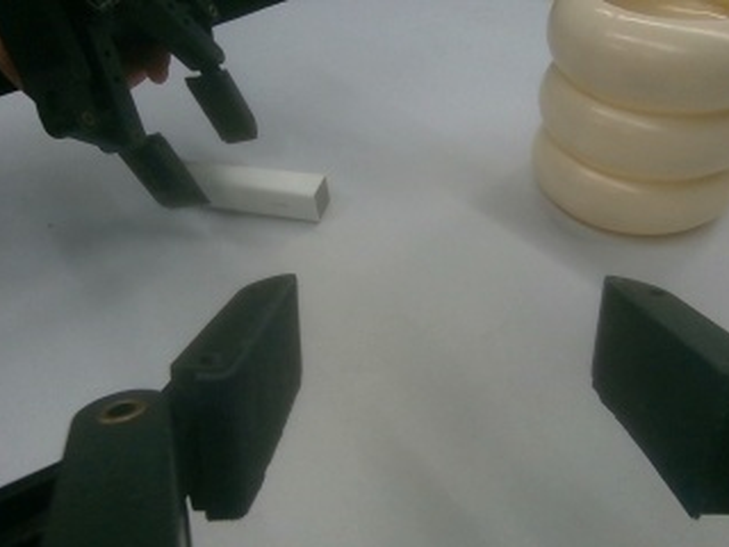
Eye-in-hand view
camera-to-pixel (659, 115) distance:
189 millimetres
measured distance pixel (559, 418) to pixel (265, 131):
266 millimetres
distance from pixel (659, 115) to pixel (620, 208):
48 millimetres
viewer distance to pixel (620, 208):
223 millimetres
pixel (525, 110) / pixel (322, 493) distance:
270 millimetres
